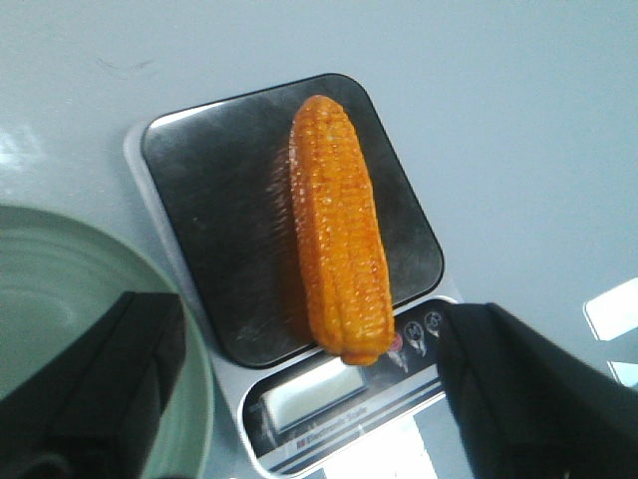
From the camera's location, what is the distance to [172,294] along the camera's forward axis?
0.343 ft

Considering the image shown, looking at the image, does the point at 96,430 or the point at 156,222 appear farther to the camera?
the point at 156,222

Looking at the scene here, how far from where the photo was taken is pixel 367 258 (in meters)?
0.225

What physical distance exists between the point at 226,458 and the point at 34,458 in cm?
21.4

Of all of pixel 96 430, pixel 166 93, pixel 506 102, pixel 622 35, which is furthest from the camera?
pixel 622 35

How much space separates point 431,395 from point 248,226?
138 mm

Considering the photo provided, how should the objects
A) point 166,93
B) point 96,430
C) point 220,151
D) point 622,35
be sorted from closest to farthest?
1. point 96,430
2. point 220,151
3. point 166,93
4. point 622,35

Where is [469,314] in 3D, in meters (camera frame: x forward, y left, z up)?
(0.102, -0.031, -0.020)

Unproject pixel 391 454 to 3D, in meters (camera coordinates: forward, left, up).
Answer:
(0.279, -0.041, -0.134)

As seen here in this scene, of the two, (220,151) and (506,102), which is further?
(506,102)

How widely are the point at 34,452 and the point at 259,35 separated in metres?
0.307

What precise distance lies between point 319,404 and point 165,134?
6.30 inches

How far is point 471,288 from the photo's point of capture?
32.4 cm

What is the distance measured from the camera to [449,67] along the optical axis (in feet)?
1.220

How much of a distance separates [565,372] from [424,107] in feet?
0.979

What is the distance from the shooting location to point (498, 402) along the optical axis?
0.078 m

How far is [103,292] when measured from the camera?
25.2cm

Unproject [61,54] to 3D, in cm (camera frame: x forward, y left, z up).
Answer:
(29.1, 15.2, 9.6)

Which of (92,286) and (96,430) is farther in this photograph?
(92,286)

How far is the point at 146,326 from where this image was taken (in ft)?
0.309

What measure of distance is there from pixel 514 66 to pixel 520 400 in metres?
0.367

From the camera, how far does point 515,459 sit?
0.071 metres

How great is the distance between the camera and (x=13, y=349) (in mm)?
237
